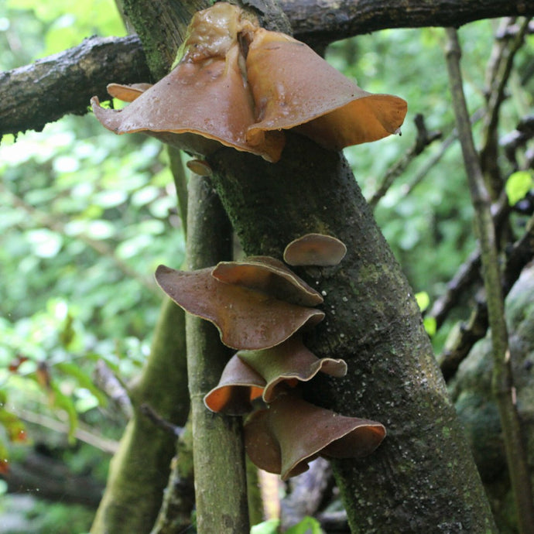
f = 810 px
Quick one: depth of the brown fungus cap located at (x=200, y=93) in centimeters? Round it.
25 centimeters.
Give me the depth of the cluster of fungi located at (x=272, y=354). [centimeters] Round it.
27 centimeters.
The small mushroom cap located at (x=236, y=309) is how far from the camera in centimeters? Round it.
27 centimeters.
Depth to the thin twig located at (x=497, y=100), please. [centimeters] Round it.
46 centimeters.
